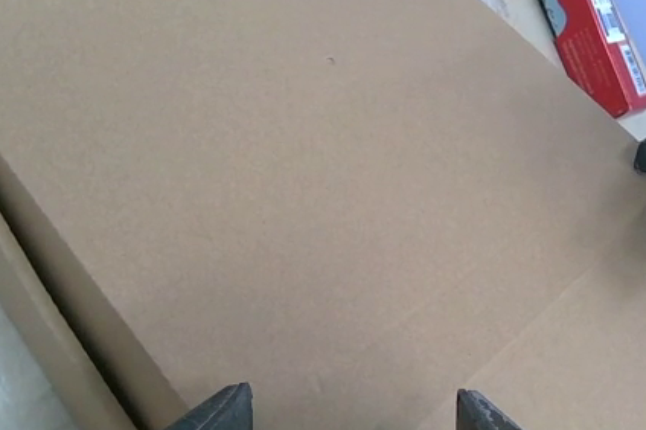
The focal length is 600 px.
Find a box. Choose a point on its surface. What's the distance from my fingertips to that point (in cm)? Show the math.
Where the fingertips would meet: pixel (351, 400), depth ~ 14.8 cm
Box: pixel (599, 60), depth ~ 48.5 cm
Ahead = object depth - fingertip depth = 48.5 - 14.8 = 33.7 cm
Right of the fingertips ~ 18.5 cm
Down from the fingertips ~ -22.3 cm
Distance = sqrt(ahead**2 + right**2 + down**2) = sqrt(33.7**2 + 18.5**2 + (-22.3)**2) = 44.4 cm
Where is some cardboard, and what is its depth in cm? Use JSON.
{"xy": [299, 183], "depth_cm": 19.5}
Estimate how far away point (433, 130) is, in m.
0.239
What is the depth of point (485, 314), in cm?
20.3
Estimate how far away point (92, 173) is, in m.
0.166
